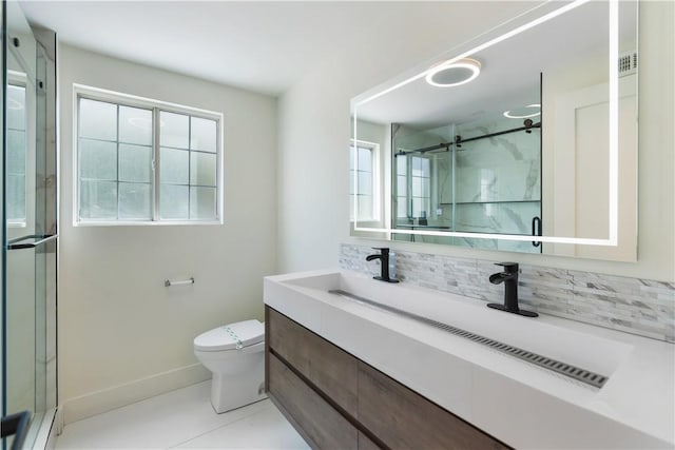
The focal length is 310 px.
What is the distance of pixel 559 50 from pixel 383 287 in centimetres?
116

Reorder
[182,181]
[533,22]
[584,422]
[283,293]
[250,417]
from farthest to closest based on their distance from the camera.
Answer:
[182,181]
[250,417]
[283,293]
[533,22]
[584,422]

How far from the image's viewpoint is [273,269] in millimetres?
2738

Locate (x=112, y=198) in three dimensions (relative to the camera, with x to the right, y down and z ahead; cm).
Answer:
(-158, -18, 214)

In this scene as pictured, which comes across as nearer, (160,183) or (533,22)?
(533,22)

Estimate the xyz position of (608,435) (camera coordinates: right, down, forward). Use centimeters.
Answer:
(45, 35, 51)

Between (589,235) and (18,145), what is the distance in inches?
86.7

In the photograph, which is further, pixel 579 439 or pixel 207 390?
pixel 207 390

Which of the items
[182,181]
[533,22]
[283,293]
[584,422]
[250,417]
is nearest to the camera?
[584,422]

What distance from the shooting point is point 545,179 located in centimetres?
107

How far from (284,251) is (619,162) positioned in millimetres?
2196

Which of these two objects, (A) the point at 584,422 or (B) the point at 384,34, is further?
(B) the point at 384,34

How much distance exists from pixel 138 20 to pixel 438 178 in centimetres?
180

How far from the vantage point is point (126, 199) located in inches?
86.0

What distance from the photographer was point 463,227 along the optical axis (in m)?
1.34

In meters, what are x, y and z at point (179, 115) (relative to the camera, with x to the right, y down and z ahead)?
(-1.23, -0.86, 2.39)

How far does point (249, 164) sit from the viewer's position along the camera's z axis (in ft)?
8.48

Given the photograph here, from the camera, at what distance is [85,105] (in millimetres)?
2053

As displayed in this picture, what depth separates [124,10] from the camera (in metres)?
1.57

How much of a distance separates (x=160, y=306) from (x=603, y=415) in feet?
8.02

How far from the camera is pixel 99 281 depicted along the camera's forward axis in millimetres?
2004

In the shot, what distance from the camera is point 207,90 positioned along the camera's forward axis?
2383 millimetres

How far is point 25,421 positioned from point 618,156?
1.61 m
